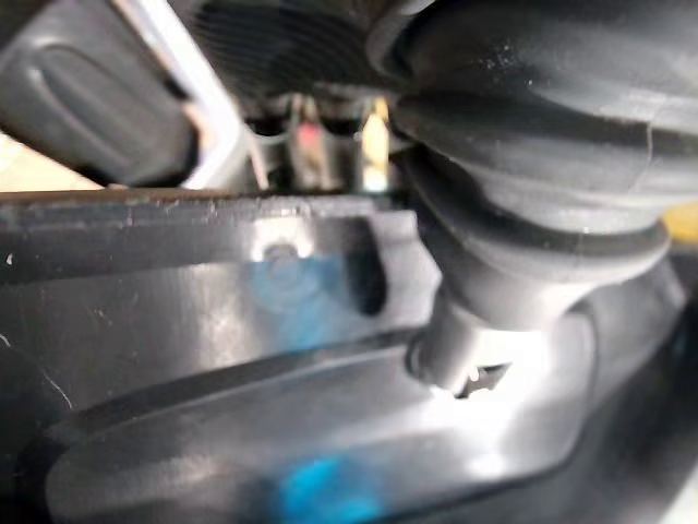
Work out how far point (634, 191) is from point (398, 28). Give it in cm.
5.9
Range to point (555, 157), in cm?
6.5
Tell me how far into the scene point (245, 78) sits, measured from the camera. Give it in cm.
9.7
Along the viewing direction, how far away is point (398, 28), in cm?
5.4
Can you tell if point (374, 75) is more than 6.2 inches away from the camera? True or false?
False
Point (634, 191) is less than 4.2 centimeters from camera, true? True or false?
False
